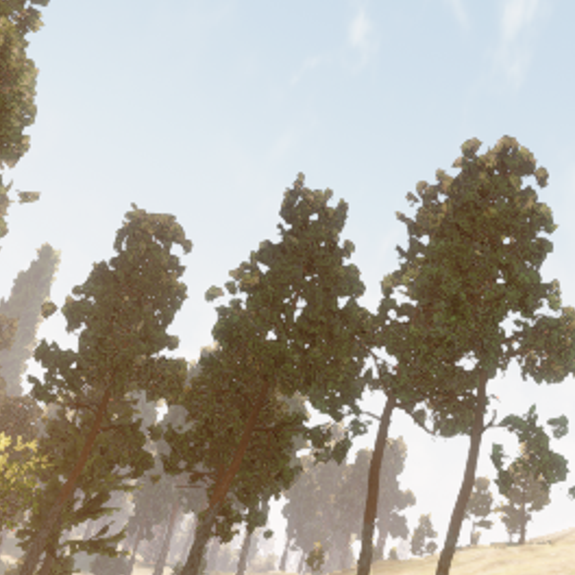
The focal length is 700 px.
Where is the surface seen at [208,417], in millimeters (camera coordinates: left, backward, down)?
(4874, -46755, 8760)

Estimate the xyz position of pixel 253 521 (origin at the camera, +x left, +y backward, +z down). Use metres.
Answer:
(1.99, -47.70, 16.29)

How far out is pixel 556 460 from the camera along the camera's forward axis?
38069mm

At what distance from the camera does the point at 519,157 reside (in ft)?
152

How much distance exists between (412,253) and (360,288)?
596 cm

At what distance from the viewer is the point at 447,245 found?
44205 mm

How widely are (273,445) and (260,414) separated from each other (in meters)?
2.38

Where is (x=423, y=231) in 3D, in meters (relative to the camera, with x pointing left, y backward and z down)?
(-10.20, -49.96, -3.87)

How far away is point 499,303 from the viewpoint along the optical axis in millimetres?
37887

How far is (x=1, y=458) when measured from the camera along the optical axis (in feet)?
175

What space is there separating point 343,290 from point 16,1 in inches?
1311

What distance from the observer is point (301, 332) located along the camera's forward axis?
42.4 meters

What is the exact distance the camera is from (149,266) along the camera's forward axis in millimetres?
54005

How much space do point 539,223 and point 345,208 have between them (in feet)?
44.0

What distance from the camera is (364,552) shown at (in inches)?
1589

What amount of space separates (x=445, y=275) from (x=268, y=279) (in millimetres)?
11763

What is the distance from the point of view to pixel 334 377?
41430mm
